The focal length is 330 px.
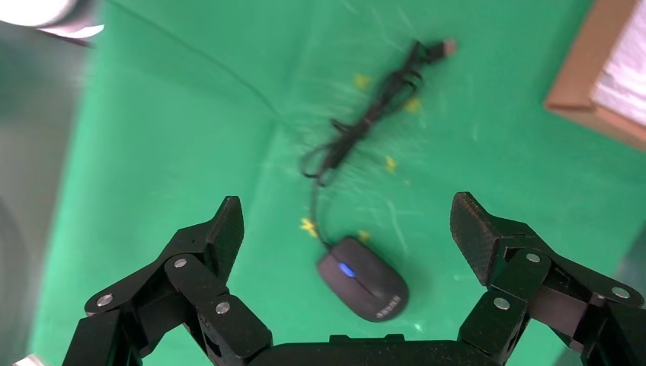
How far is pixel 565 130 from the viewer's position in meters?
0.347

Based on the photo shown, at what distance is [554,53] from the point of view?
12.67 inches

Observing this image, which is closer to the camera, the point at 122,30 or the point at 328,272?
the point at 122,30

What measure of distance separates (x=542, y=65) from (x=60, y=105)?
1.445 ft

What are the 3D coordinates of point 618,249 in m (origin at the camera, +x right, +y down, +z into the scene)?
(0.357, 0.077, 0.401)

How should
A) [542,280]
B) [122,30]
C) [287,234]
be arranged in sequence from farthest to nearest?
[287,234], [122,30], [542,280]

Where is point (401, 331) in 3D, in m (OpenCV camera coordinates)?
(0.088, 0.167, 0.383)

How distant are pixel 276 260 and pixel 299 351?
271 mm

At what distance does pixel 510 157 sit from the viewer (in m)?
0.344

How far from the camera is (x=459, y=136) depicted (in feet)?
1.079

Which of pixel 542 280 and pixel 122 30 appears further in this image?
pixel 122 30

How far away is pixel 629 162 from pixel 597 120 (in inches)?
4.36

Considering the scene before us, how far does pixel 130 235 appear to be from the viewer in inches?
11.87

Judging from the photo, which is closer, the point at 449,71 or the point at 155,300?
the point at 155,300

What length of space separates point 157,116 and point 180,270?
22.4 cm

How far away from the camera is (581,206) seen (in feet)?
1.233

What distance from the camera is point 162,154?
28.7 centimetres

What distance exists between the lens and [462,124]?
326 millimetres

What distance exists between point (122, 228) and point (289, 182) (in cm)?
15.7

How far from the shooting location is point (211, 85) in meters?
0.279

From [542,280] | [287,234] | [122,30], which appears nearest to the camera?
[542,280]

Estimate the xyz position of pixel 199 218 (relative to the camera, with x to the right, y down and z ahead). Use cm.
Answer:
(-11.7, 2.9, 30.8)

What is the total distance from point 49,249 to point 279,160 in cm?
22.1
